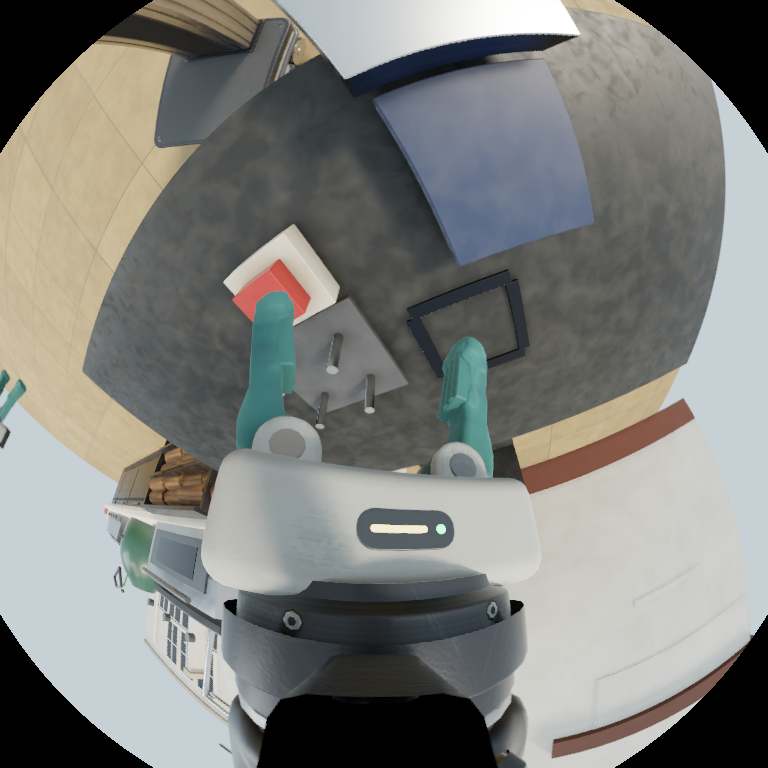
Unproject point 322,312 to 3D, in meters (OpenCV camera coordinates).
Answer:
(-0.088, -0.102, 0.370)

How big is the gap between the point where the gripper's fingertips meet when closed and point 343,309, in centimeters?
26.5

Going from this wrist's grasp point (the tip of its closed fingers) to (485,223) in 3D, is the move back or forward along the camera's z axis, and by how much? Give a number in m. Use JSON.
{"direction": "forward", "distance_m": 0.109}

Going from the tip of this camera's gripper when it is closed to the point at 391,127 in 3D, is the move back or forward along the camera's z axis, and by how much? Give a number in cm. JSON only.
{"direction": "forward", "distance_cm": 4.2}

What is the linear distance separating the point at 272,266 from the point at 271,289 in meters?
0.026

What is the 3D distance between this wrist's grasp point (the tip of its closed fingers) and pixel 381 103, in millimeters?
223

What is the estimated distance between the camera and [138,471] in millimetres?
2546

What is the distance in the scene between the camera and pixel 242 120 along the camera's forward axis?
170 mm

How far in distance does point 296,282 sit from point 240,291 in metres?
0.068

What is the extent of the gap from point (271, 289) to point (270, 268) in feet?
0.077

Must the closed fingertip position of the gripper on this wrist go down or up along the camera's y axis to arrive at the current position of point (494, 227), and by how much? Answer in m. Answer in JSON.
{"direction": "up", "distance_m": 0.138}

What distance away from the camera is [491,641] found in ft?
0.081

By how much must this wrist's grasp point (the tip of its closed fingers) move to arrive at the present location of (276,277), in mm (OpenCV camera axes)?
(-110, -89, 136)

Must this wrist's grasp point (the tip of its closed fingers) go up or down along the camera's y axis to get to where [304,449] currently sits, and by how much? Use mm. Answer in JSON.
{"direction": "down", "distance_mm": 40}

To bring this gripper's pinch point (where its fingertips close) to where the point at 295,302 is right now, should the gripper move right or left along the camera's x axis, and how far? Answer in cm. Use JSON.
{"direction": "left", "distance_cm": 9.4}

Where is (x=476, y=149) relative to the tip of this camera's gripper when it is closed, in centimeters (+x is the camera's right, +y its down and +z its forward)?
(9.0, -19.4, 5.3)

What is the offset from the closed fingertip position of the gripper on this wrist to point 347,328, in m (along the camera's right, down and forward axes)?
(-0.050, -0.058, 0.272)

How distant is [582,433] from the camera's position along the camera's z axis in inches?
85.31

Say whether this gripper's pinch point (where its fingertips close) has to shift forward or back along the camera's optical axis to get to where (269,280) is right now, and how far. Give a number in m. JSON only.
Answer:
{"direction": "forward", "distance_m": 0.136}

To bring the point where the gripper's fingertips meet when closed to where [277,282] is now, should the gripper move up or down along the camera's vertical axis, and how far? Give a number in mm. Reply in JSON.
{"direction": "up", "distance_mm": 85}
